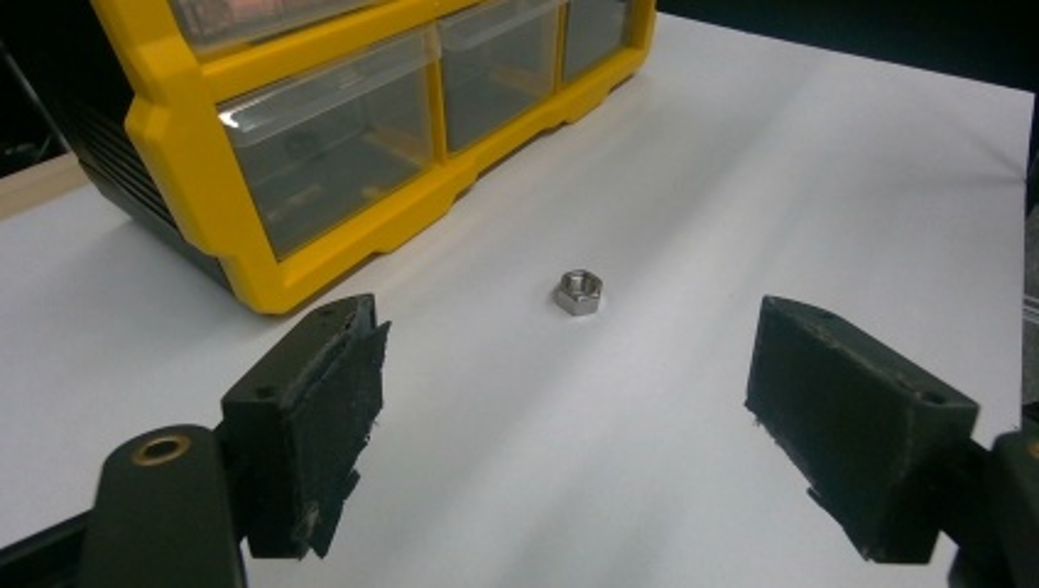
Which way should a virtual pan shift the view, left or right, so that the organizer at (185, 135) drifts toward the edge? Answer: right
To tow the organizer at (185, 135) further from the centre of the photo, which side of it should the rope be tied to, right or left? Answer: left
